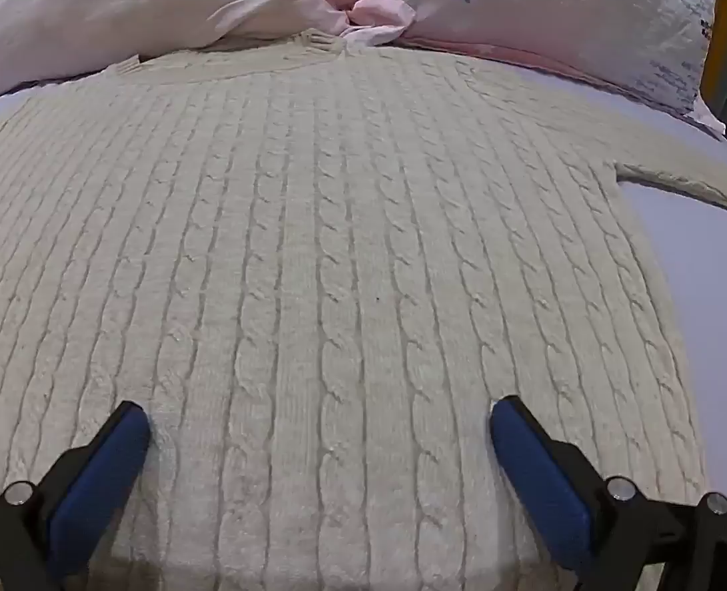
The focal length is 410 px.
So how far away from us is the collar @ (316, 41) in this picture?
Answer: 0.273 metres
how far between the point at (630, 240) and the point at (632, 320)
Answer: 0.047 metres
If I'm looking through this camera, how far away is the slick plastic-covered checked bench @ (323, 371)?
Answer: no slick plastic-covered checked bench visible
